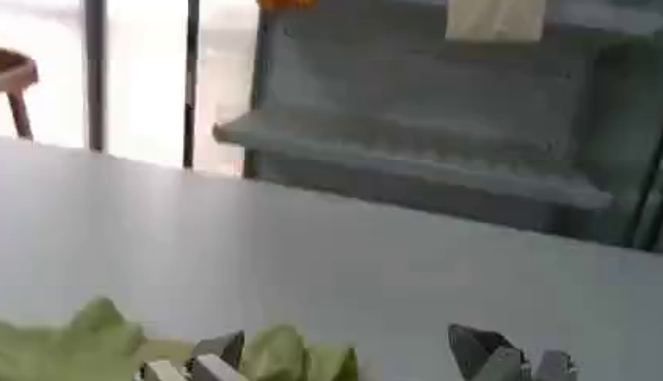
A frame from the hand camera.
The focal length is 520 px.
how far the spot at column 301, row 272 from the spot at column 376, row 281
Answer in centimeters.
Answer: 6.5 cm
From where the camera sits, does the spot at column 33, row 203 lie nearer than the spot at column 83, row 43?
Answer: yes
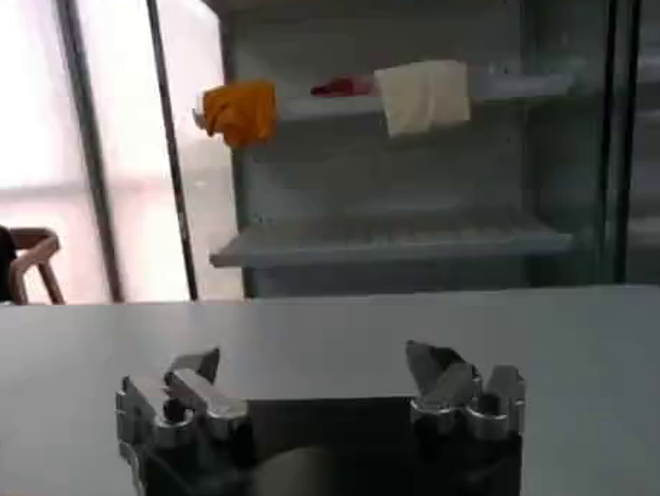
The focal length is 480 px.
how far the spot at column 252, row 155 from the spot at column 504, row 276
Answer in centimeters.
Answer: 88.3 cm
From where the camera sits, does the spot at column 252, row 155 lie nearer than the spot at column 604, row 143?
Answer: no
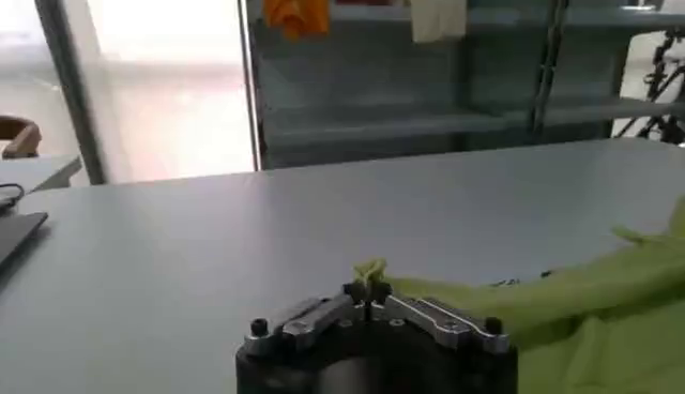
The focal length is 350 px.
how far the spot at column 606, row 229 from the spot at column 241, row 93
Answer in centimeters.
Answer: 145.0 cm
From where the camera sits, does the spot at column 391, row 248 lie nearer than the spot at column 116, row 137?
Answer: yes
